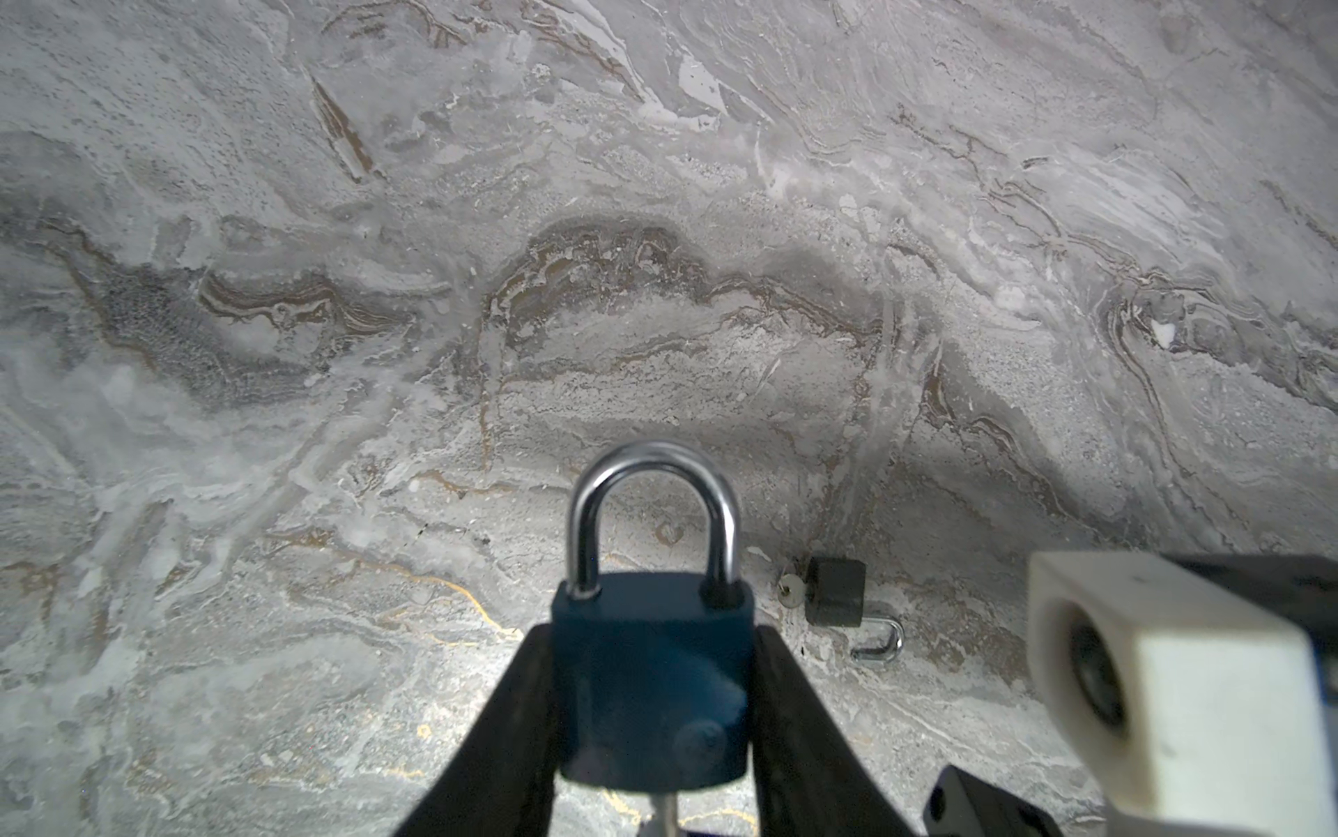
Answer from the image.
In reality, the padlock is 0.035 meters wide.
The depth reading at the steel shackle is 0.085 meters.
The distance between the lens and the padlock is 0.081 meters.
